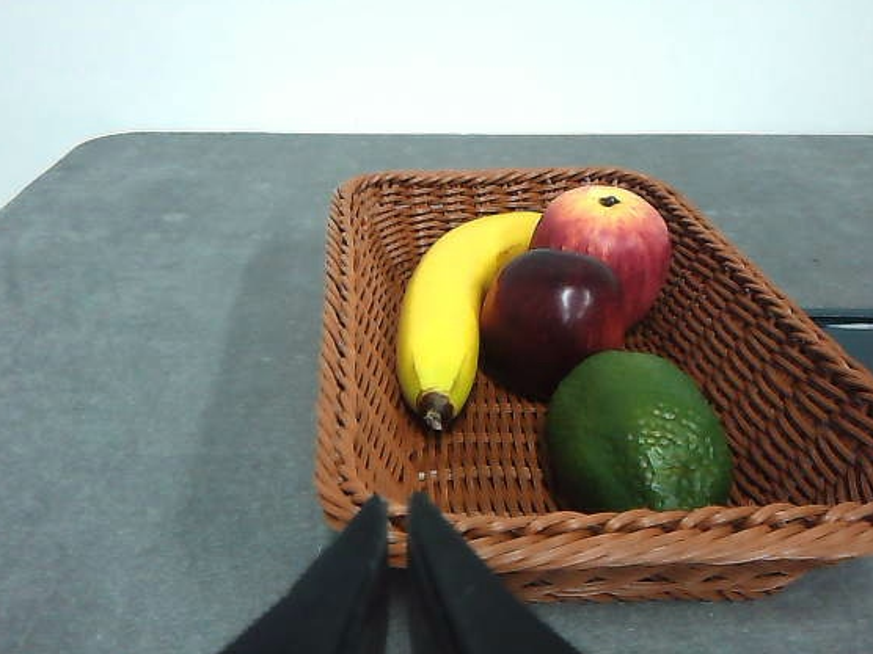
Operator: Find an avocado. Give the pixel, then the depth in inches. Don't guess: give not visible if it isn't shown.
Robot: x=636, y=432, 9 inches
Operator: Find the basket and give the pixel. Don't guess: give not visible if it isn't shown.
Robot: x=357, y=359
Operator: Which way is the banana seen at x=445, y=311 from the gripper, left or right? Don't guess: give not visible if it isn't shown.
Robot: Right
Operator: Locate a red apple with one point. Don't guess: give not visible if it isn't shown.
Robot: x=606, y=237
